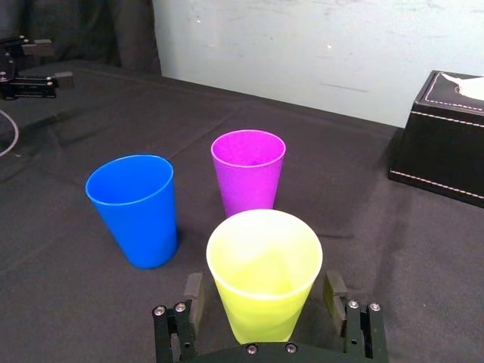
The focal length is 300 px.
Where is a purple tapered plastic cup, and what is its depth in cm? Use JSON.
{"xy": [247, 156], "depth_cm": 29.6}
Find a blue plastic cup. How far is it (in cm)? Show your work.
Position in the image: (130, 190)
Opposite edges: (128, 157), (134, 265)
Size in pixels = sqrt((134 - 128)**2 + (265 - 157)**2) = 108 px
Real size ~ 9.2 cm
Depth = focal length * real size / size in pixels = 300 * 9.2 / 108 = 25.6 cm
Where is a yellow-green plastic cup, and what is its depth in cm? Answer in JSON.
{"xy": [265, 253], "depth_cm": 20.0}
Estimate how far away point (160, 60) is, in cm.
101.7
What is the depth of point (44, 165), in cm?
38.8
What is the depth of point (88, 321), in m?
0.219
